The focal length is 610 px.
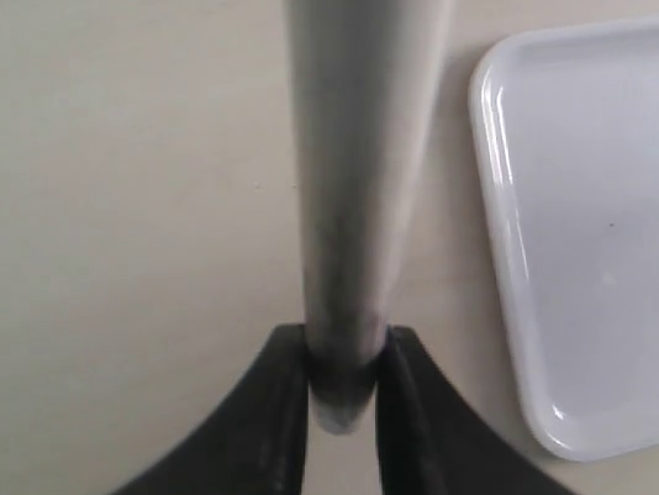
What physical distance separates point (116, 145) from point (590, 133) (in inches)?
8.46

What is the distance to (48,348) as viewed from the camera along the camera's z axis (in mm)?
250

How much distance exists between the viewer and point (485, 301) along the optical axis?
27.9cm

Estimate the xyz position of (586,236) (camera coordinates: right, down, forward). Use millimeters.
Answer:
(121, -5, 285)

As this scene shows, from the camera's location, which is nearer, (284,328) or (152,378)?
(284,328)

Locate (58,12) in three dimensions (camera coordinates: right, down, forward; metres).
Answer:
(-0.111, -0.096, 0.249)

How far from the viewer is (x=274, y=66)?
0.26 m

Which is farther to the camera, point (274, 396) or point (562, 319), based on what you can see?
point (562, 319)

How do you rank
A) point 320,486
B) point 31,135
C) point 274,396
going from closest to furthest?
1. point 274,396
2. point 31,135
3. point 320,486

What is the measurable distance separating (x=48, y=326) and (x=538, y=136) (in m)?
0.23

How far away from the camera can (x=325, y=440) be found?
0.880ft

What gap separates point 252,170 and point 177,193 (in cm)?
3.3

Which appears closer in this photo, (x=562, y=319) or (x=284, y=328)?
(x=284, y=328)

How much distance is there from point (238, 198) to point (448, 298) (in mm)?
104

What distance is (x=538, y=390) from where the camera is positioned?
27.9cm

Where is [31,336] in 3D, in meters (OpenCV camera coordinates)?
(-0.118, 0.035, 0.249)

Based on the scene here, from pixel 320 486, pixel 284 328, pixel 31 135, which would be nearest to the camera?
pixel 284 328

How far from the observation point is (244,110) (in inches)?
10.26

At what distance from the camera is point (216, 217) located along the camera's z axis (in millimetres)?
259

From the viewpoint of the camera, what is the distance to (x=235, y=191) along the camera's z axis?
0.26 m

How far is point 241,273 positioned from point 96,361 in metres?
0.07

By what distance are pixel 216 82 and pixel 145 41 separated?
33 mm

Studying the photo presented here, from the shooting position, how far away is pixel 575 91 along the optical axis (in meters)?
0.28
